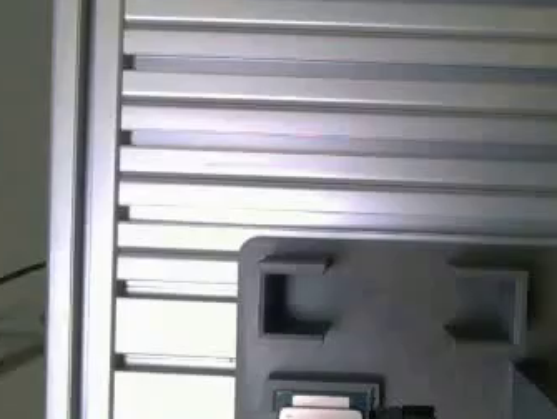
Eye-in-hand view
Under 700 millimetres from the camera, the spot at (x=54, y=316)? Yes
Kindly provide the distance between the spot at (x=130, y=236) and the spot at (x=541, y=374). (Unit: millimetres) 225 millimetres
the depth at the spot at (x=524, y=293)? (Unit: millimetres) 289 millimetres
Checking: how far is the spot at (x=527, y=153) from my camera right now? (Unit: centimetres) 33.2 centimetres
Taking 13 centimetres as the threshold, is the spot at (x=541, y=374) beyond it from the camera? Yes
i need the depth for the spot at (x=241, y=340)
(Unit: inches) 13.6 inches
